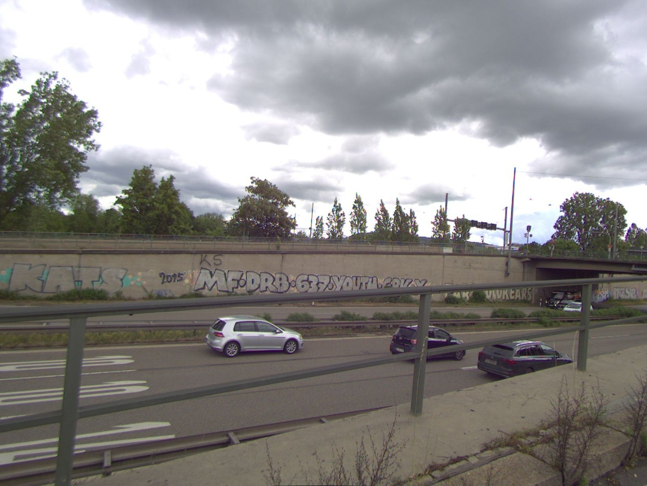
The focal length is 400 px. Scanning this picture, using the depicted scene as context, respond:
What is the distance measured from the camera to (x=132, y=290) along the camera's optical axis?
30413 millimetres

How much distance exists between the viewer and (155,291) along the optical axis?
31219 millimetres

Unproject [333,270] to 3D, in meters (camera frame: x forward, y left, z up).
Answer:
(40.25, -0.97, -2.70)

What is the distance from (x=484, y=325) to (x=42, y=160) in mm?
39540

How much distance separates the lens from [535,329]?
1137 inches

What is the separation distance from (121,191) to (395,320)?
29.7m

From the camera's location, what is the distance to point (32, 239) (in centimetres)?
3240

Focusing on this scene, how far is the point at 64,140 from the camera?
36.5 meters

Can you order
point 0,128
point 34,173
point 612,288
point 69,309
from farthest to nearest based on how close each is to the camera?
point 612,288, point 34,173, point 0,128, point 69,309

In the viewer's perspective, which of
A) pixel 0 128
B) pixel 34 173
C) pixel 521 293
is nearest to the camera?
pixel 0 128

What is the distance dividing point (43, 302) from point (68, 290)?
258 centimetres

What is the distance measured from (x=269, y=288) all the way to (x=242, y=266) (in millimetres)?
3322

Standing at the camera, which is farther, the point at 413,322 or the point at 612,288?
the point at 612,288

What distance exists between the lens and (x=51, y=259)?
27.8 meters

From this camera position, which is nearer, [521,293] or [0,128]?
[0,128]

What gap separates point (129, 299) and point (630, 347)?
32.9m

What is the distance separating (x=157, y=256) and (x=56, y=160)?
53.4ft

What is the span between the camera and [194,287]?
32.6m

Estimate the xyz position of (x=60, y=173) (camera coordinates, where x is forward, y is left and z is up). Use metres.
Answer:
(36.08, 23.94, 6.07)

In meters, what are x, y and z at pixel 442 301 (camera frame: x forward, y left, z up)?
(45.96, -13.73, -6.44)

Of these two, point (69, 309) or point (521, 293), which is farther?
point (521, 293)

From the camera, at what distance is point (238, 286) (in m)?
34.8

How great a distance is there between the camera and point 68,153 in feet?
123
